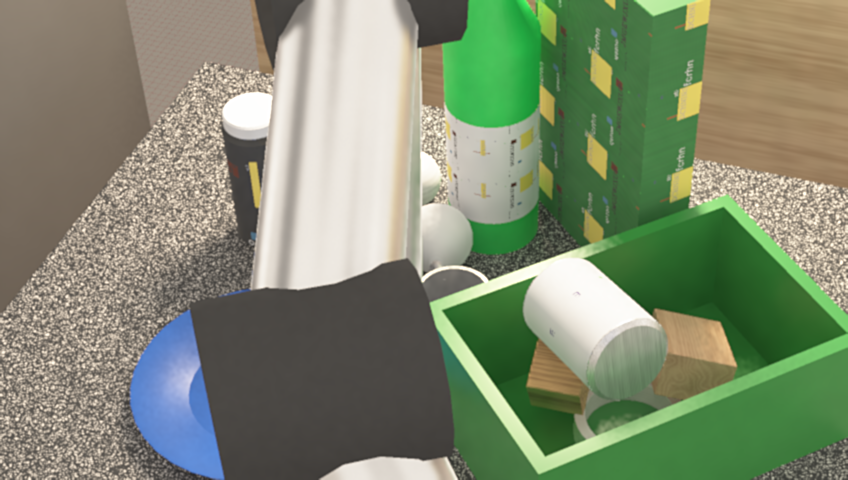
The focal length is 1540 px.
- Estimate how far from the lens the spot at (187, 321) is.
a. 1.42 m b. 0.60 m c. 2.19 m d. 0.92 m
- a. 1.42 m
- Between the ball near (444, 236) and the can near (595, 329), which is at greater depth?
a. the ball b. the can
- a. the ball
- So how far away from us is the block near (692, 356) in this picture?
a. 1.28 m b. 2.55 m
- a. 1.28 m
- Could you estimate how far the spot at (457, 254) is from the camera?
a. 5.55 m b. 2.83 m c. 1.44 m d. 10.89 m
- c. 1.44 m
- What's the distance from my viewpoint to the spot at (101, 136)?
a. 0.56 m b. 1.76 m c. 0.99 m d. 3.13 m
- b. 1.76 m
